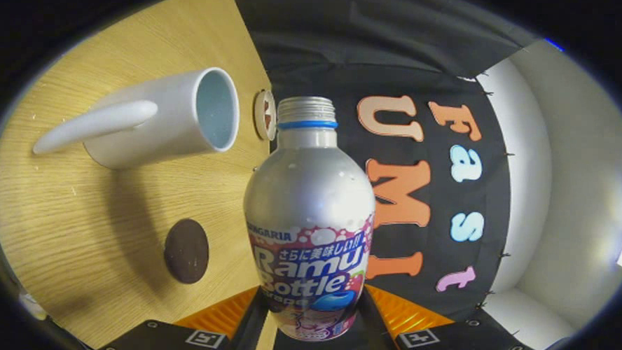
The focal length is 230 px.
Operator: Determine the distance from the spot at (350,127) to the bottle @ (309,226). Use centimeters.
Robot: about 76.0 centimeters
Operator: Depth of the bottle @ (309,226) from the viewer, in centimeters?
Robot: about 8.3 centimeters
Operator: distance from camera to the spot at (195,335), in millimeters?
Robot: about 59 millimeters
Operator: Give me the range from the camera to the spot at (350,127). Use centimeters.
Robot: about 79.6 centimeters
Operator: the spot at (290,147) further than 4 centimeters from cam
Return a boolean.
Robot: true
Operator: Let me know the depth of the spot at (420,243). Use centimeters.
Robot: about 76.0 centimeters
